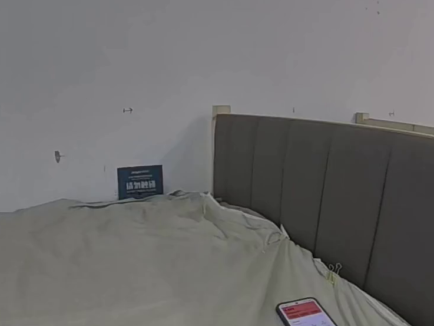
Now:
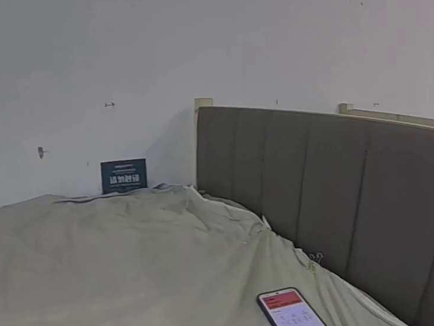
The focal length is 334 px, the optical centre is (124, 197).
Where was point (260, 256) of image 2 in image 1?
[279, 266]
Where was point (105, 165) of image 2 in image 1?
[121, 171]
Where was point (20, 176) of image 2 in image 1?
[36, 180]
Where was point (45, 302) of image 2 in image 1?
[63, 308]
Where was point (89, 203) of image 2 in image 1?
[105, 209]
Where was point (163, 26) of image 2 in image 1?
[182, 32]
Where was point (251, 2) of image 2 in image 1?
[269, 10]
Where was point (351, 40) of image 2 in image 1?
[368, 50]
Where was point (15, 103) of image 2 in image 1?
[33, 107]
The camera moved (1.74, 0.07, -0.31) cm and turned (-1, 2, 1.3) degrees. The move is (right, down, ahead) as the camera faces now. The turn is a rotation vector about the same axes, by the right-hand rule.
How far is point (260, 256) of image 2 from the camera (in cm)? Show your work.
Match in image 1: (279, 266)
Lens distortion: too large to triangulate
Estimated depth: about 62.9 cm
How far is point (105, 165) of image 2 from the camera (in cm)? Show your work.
Match in image 1: (121, 171)
Lens distortion: small
Without the rotation = (121, 171) rotated by (1, -2, -1.3) degrees = (109, 165)
Parallax in x = 109 - 105 = 4 px, too small to triangulate
Estimated depth: about 127.4 cm
